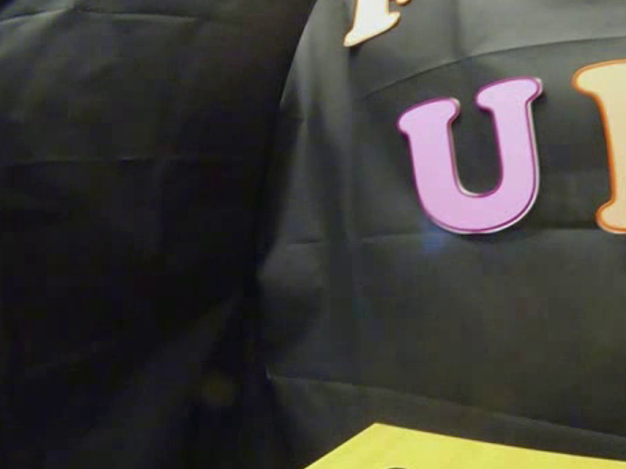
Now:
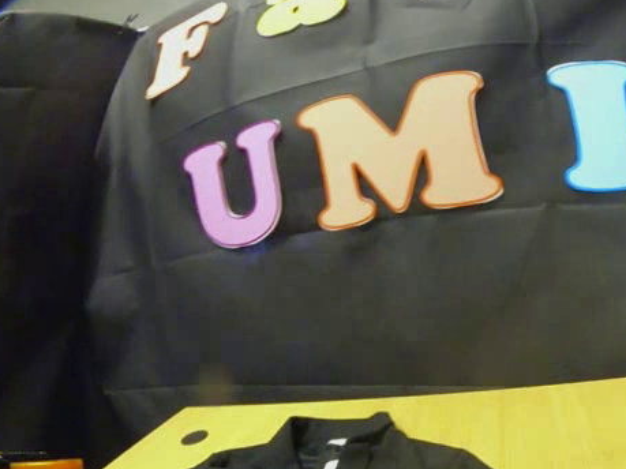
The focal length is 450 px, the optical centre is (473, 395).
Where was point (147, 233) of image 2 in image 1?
[346, 200]
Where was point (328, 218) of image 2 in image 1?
[610, 216]
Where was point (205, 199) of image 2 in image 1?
[426, 168]
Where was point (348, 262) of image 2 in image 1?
[625, 278]
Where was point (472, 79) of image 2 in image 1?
out of view
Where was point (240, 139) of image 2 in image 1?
[482, 97]
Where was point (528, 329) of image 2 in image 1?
out of view
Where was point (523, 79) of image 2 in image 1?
out of view
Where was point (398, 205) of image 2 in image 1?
out of view
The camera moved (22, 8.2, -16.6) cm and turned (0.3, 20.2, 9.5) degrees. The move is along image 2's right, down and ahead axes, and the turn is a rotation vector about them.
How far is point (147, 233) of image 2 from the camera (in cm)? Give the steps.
In image 1: (346, 200)
Lens distortion: too large to triangulate
Estimated depth ~ 84.5 cm
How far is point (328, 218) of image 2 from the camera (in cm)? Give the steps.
In image 1: (610, 216)
Lens distortion: too large to triangulate
Estimated depth ~ 79.0 cm
